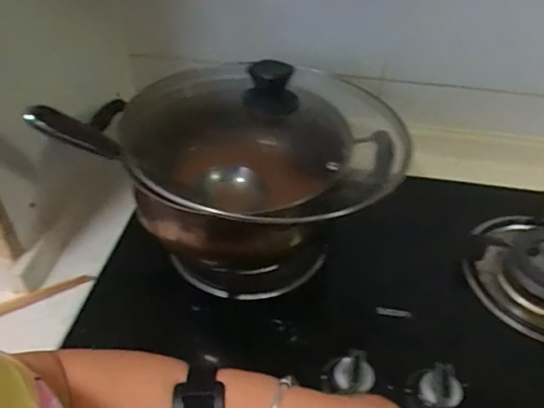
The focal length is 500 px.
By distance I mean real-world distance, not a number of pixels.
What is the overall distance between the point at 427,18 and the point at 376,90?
0.170 meters

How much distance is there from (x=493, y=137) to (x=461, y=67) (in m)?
0.161

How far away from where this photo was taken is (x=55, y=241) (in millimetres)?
677

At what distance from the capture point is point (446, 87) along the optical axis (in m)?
0.787

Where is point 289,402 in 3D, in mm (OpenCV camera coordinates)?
(13, 142, 359)

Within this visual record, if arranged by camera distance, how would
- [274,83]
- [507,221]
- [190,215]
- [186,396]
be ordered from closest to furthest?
[186,396], [190,215], [274,83], [507,221]

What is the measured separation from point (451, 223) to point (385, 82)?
24.5cm

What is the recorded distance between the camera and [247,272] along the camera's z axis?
0.648 meters

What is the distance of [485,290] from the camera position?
0.649 m

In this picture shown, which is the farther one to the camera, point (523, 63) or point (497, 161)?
point (497, 161)

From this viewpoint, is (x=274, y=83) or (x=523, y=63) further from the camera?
(x=523, y=63)

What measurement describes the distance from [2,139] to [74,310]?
228 mm

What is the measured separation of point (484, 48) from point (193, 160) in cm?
44.8

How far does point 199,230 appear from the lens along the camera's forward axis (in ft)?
1.699

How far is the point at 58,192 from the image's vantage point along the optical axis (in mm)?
639

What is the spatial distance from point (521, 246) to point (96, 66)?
575mm

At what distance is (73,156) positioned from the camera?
0.599m

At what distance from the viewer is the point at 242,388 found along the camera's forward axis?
1.204 feet

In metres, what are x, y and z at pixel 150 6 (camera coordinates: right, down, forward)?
(-0.164, -0.267, 0.681)

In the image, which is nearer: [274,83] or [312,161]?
[274,83]

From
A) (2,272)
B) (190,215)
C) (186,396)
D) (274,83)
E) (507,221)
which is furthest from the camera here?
(507,221)

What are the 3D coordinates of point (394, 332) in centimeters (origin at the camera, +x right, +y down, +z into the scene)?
(17.6, 18.6, 72.6)

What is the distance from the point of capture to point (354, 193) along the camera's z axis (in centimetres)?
49.4
